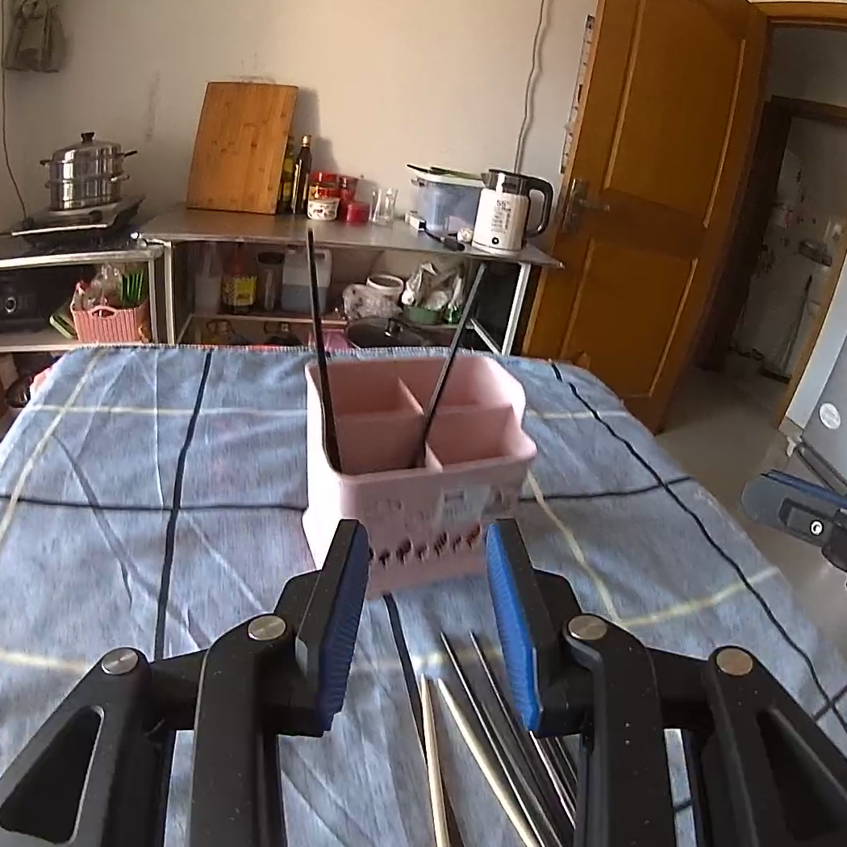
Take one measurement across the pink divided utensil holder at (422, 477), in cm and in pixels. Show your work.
True span ≈ 17.1 cm
Edge pixels: (414, 357), (423, 584)
Span in pixels = sqrt((423 - 414)^2 + (584 - 357)^2) = 227 px
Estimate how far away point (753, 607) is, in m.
0.36
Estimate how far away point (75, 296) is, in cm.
110.2
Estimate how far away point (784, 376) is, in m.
3.31
